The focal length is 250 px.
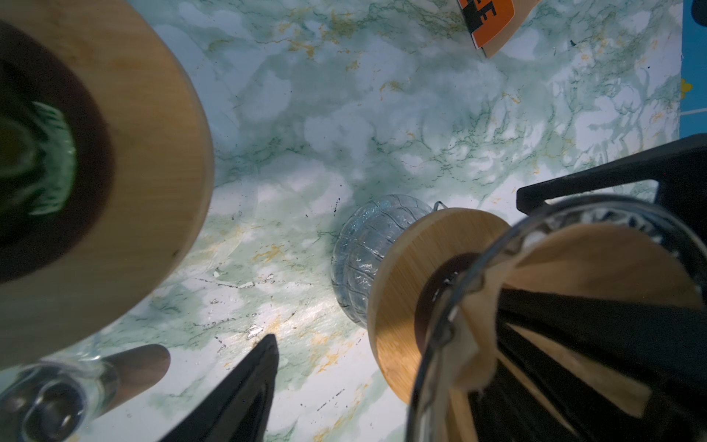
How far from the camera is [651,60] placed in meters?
0.344

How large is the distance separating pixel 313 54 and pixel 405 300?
0.180 m

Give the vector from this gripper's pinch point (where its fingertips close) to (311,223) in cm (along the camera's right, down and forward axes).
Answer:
(-4.6, -3.7, 10.9)

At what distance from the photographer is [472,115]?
0.814 ft

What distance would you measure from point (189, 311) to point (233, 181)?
94 millimetres

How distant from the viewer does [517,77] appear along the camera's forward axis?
0.863ft

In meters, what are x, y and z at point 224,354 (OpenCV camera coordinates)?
(-0.111, 0.108, 0.189)

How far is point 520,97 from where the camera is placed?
267 mm

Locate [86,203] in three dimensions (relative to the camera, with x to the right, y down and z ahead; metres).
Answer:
(-0.071, 0.000, 0.062)

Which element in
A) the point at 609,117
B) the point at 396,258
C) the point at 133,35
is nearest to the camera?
the point at 133,35

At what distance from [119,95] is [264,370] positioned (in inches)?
3.40

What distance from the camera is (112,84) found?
6.2 cm

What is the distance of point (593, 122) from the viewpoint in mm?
312

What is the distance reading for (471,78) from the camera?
0.244 metres

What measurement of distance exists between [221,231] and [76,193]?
0.418ft

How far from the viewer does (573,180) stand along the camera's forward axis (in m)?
0.137

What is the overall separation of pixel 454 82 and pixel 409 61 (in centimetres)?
5.0

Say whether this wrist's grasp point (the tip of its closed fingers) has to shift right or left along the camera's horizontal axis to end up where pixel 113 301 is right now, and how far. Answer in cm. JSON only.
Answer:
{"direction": "left", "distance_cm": 6.8}

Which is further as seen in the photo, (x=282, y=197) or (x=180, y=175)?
(x=282, y=197)

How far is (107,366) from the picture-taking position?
99 mm

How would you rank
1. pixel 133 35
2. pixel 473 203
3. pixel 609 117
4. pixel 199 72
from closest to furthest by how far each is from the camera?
pixel 133 35 < pixel 199 72 < pixel 473 203 < pixel 609 117

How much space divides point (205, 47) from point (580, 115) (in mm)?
395

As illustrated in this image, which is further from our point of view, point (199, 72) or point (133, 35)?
point (199, 72)

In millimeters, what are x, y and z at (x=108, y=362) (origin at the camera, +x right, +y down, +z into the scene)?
(-107, 61, 101)

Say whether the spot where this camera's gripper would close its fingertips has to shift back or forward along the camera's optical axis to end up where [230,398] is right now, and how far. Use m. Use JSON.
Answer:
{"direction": "back", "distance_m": 0.030}

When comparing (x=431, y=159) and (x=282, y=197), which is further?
(x=431, y=159)

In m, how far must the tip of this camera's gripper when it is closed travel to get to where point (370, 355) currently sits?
0.161
